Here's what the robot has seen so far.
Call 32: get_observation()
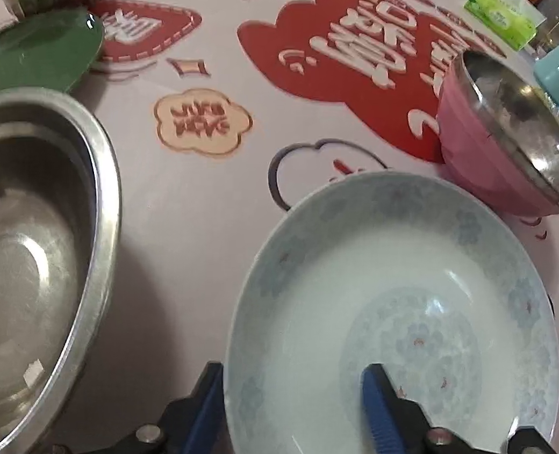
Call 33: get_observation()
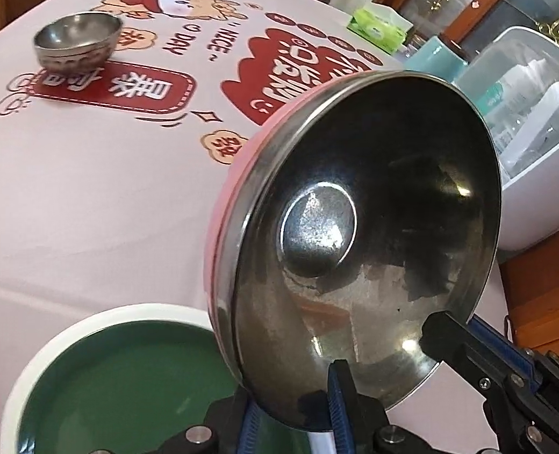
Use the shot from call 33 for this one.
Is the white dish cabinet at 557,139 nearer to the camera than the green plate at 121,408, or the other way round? the green plate
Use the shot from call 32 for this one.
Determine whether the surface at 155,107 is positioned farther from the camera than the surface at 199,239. yes
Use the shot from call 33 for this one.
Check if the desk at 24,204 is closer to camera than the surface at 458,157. no
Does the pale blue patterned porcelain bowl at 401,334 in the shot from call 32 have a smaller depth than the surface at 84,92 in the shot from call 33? yes
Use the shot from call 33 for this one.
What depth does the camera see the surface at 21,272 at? ~19.1 cm
